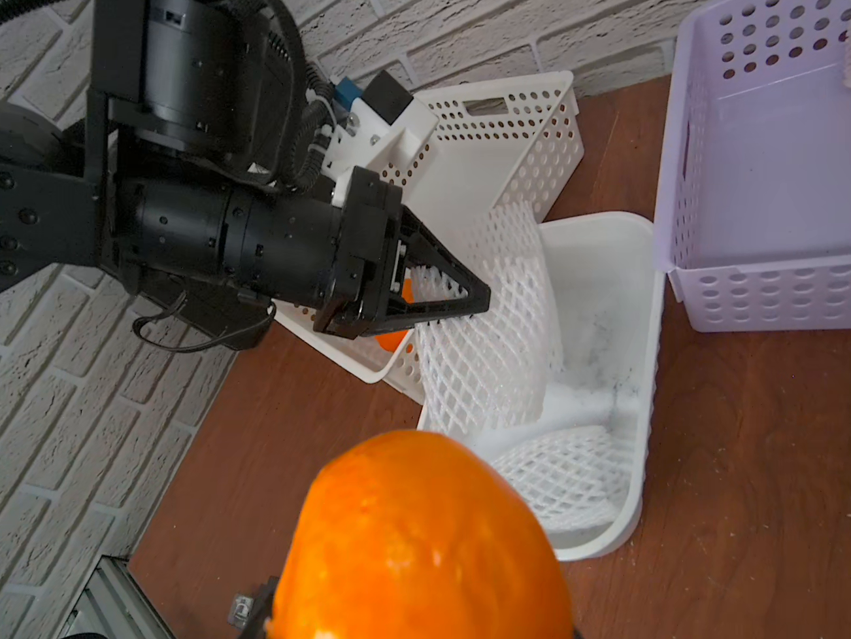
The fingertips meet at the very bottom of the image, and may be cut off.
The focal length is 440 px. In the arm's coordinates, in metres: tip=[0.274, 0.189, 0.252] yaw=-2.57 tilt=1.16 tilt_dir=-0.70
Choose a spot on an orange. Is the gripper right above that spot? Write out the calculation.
Orange: at (424, 625)
Going straight down, the gripper lands at: (412, 612)
Gap right in the picture ≈ 0.022 m
Gap up in the picture ≈ -0.006 m
Picture right, in the arm's axes = (cos(yaw), sin(yaw)) = (cos(-2.57), sin(-2.57)) = (-0.841, -0.541)
Picture up, in the arm's axes = (-sin(yaw), cos(yaw)) = (0.541, -0.841)
Move = gap right * picture right + gap up * picture up = 0.022 * (-0.841, -0.541) + (-0.006) * (0.541, -0.841) = (-0.022, -0.007) m
New position = tip + move = (0.274, 0.189) + (-0.022, -0.007) = (0.252, 0.182) m
Distance to move = sqrt((-0.022)^2 + (-0.007)^2) = 0.023 m
Lined up (within 0.02 m)? 0.023 >= 0.02, so no
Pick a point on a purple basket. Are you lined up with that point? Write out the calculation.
Purple basket: at (799, 241)
Going straight down, the gripper lands at: (412, 612)
Gap right in the picture ≈ 0.166 m
Gap up in the picture ≈ 0.229 m
Picture right, in the arm's axes = (cos(yaw), sin(yaw)) = (cos(-2.57), sin(-2.57)) = (-0.841, -0.541)
Picture up, in the arm's axes = (-sin(yaw), cos(yaw)) = (0.541, -0.841)
Move = gap right * picture right + gap up * picture up = 0.166 * (-0.841, -0.541) + 0.229 * (0.541, -0.841) = (-0.016, -0.282) m
New position = tip + move = (0.274, 0.189) + (-0.016, -0.282) = (0.258, -0.093) m
Distance to move = sqrt((-0.016)^2 + (-0.282)^2) = 0.282 m
Lined up (within 0.02 m)? 0.282 >= 0.02, so no
